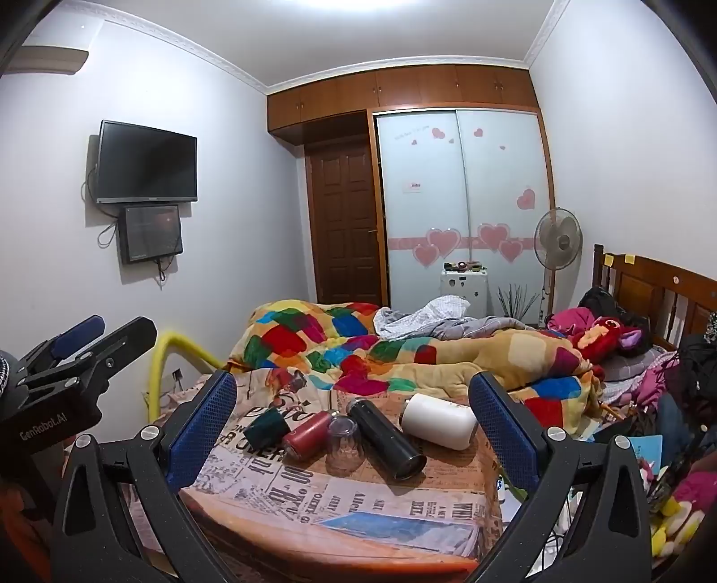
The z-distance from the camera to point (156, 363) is 1.21 m.
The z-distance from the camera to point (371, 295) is 3.07 m.
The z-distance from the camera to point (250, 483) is 0.40 m.
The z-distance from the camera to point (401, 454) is 0.39 m.
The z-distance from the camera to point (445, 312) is 1.12 m.
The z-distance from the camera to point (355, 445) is 0.43 m.
